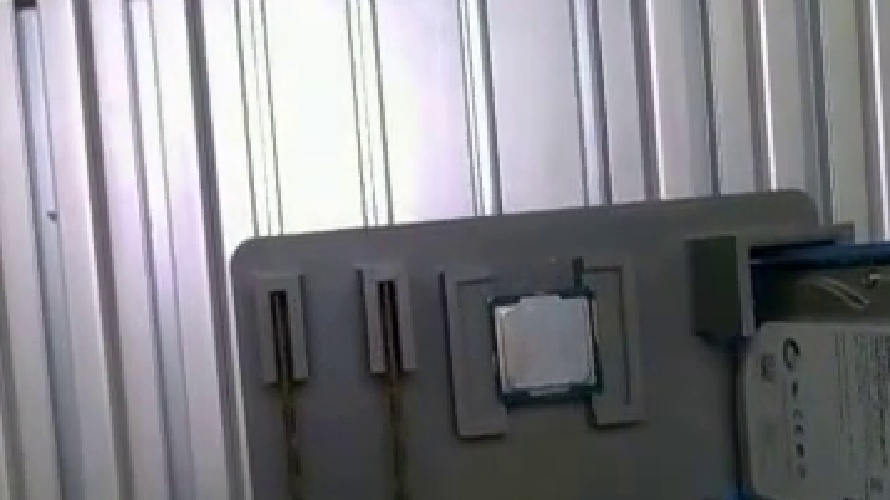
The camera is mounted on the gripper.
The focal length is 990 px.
Left/right direction to push the little silver processor to the ram: left.
To reach the ram, the grey holder near <647, 488> would have to move horizontally in the image, toward the left.
Sliding the ram over to the little silver processor would move it in the image in this vertical direction: up.
The way the grey holder near <647, 488> must go, vertically in the frame, to land at the little silver processor is up.
